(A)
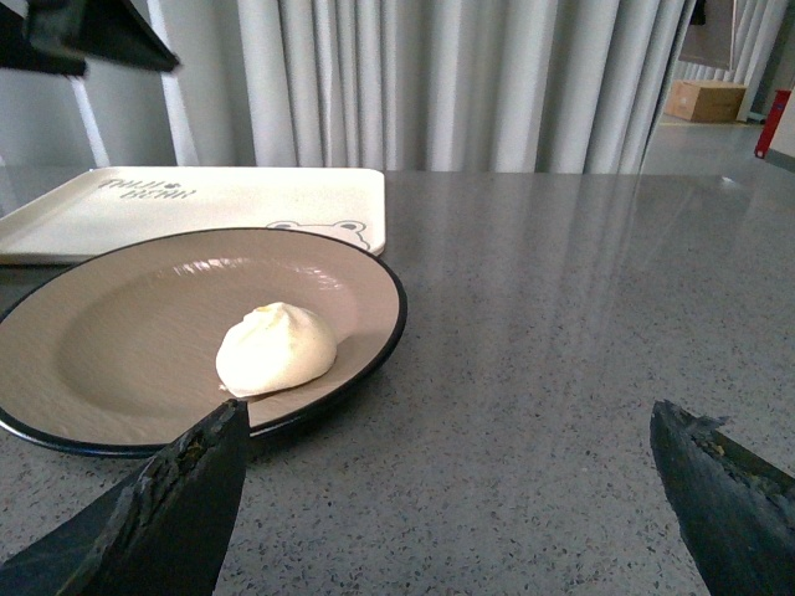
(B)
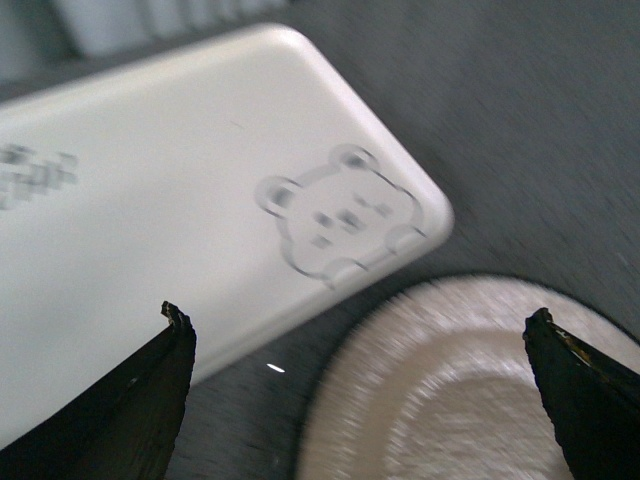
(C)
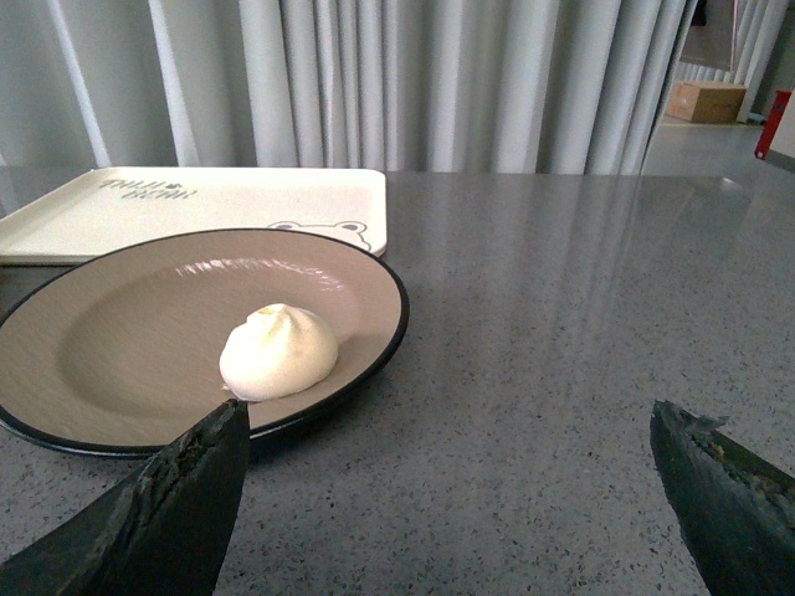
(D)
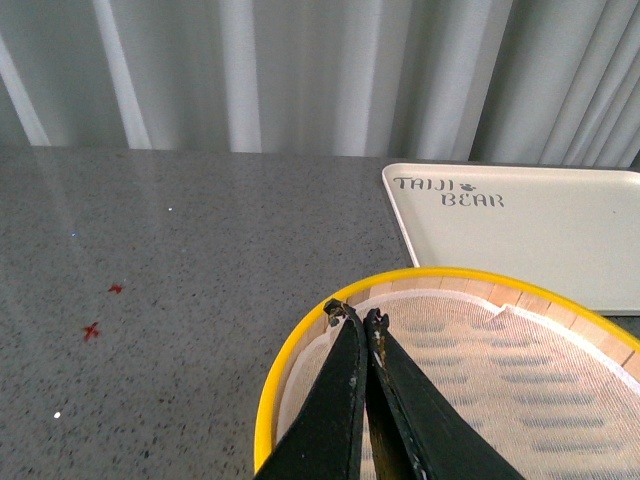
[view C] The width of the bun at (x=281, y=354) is 6.0cm.
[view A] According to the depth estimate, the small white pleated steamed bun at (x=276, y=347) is 23.1cm from the camera.
